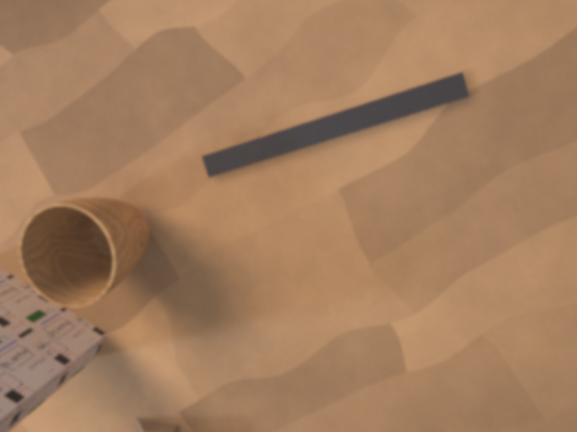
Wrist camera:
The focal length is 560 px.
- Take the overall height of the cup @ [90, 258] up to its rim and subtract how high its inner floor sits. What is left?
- ~8 cm
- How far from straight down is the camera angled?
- ~15 degrees
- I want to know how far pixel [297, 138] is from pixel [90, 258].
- ~20 cm
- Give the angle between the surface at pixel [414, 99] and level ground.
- ~0 degrees
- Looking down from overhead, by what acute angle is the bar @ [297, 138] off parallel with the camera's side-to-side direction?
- ~17 degrees
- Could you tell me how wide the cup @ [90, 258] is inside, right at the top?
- ~7 cm
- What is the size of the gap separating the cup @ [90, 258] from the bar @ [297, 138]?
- ~7 cm
